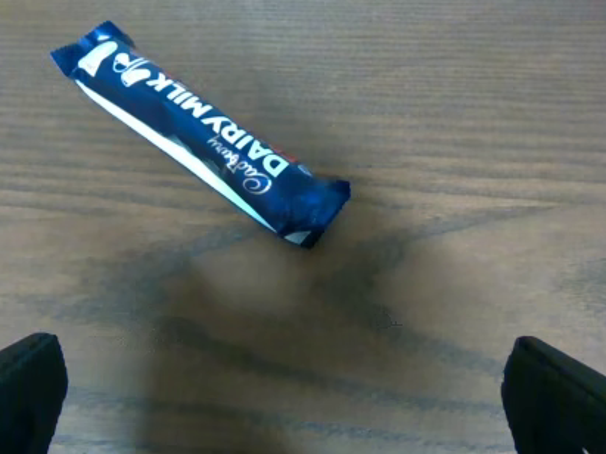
How much reach is still needed along the approach axis to get level with the blue chocolate bar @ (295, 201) (mm)? Roughly is fine.
=> 99
For the blue chocolate bar, what's the left/right correction for the gripper (mm)? Roughly is fine. Use signs: + is right.
=> 7
